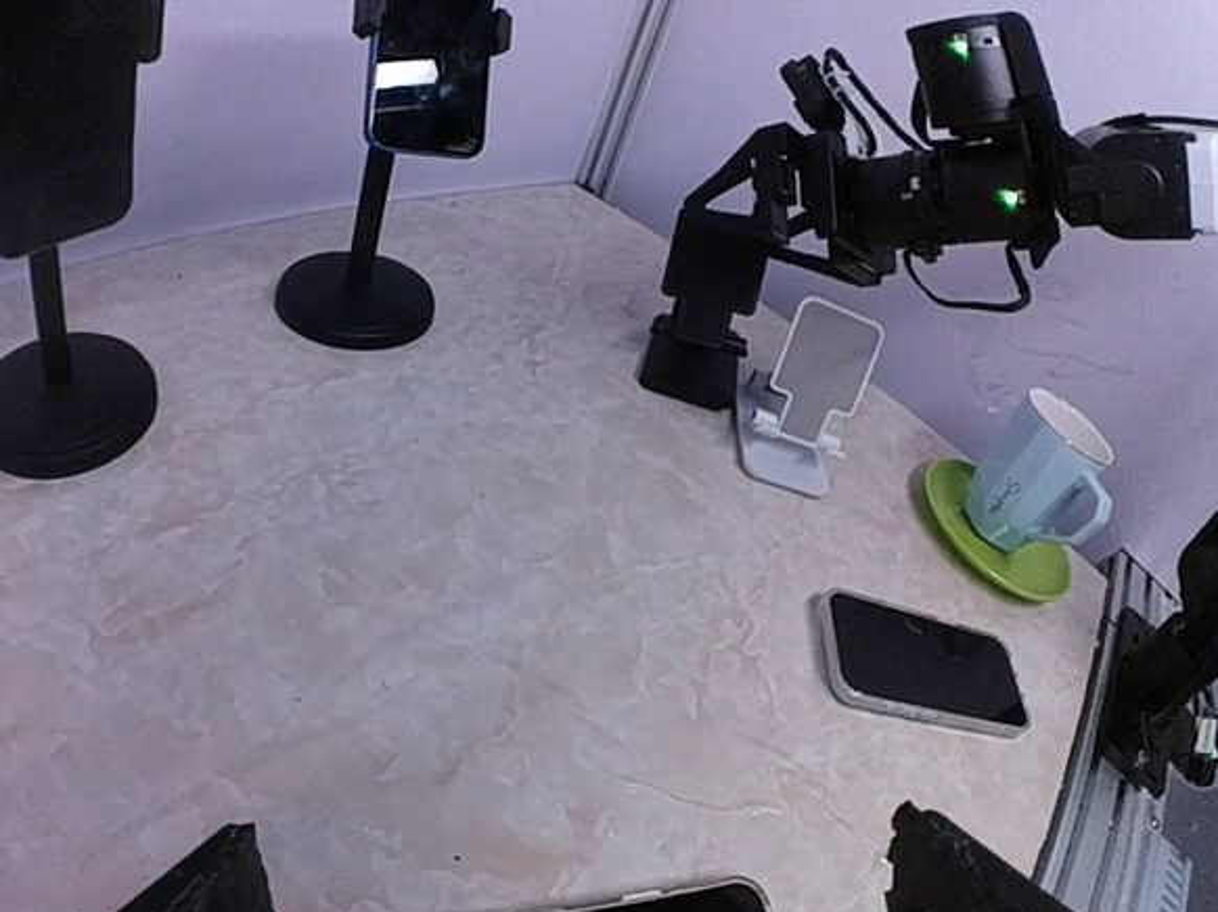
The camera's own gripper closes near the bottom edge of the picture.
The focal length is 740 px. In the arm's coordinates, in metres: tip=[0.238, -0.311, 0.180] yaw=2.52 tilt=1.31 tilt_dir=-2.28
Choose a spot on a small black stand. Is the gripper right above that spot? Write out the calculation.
Small black stand: at (63, 406)
Going straight down, the gripper lands: below the picture
Error right in the picture ≈ -0.231 m
Error up in the picture ≈ 0.240 m
Picture right, in the arm's axes = (cos(yaw), sin(yaw)) = (cos(2.52), sin(2.52)) = (-0.813, 0.582)
Picture up, in the arm's axes = (-sin(yaw), cos(yaw)) = (-0.582, -0.813)
Move = error right × picture right + error up × picture up = -0.231 × (-0.813, 0.582) + 0.240 × (-0.582, -0.813) = (0.048, -0.330) m
Goal = tip + move = (0.238, -0.311) + (0.048, -0.330) = (0.286, -0.641) m
Distance to move = √(0.048² + (-0.330)²) = 0.333 m
Lined up (within 0.02 m)? 0.333 ≥ 0.02, so no
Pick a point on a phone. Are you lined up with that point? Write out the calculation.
Phone: at (907, 664)
Going straight down, the gripper lands: below the picture
Error right in the picture ≈ 0.245 m
Error up in the picture ≈ 0.184 m
Picture right, in the arm's axes = (cos(yaw), sin(yaw)) = (cos(2.52), sin(2.52)) = (-0.813, 0.582)
Picture up, in the arm's axes = (-sin(yaw), cos(yaw)) = (-0.582, -0.813)
Move = error right × picture right + error up × picture up = 0.245 × (-0.813, 0.582) + 0.184 × (-0.582, -0.813) = (-0.306, -0.007) m
Goal = tip + move = (0.238, -0.311) + (-0.306, -0.007) = (-0.068, -0.318) m
Distance to move = √((-0.306)² + (-0.007)²) = 0.306 m
Lined up (within 0.02 m)? 0.306 ≥ 0.02, so no
